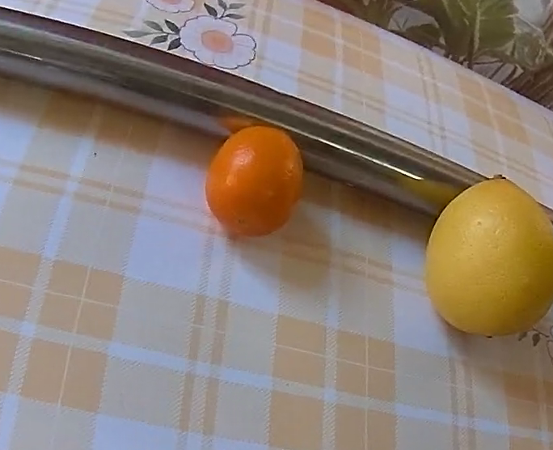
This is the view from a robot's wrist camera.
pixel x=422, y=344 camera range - 0.234 meters
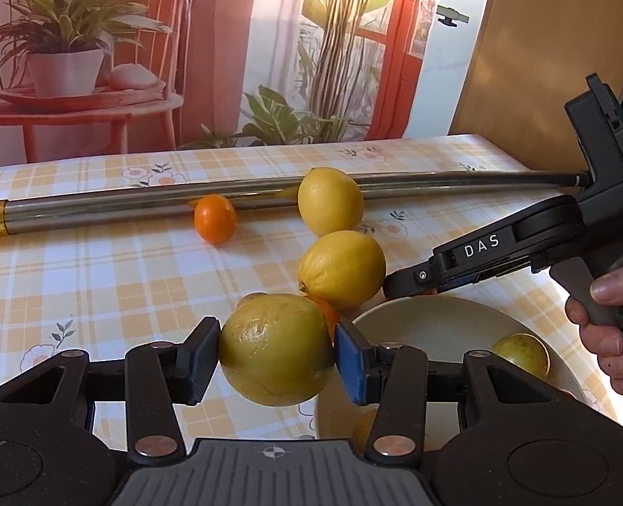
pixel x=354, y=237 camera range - 0.276 meters
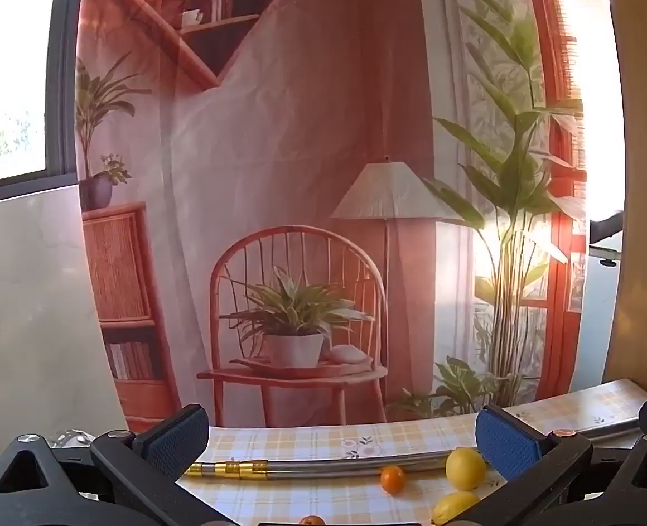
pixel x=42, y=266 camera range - 1.037 meters
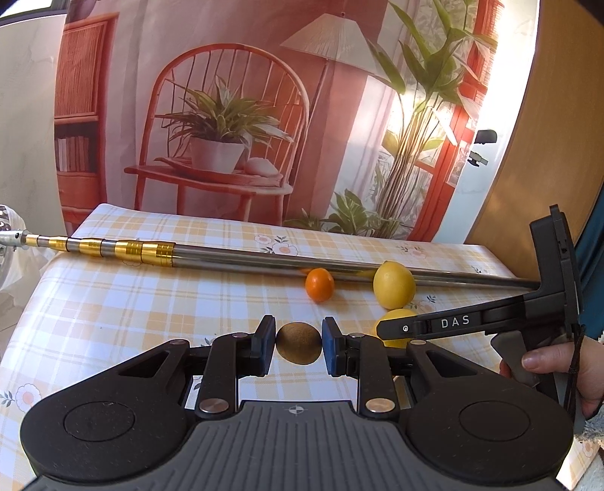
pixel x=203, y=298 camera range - 0.300 meters
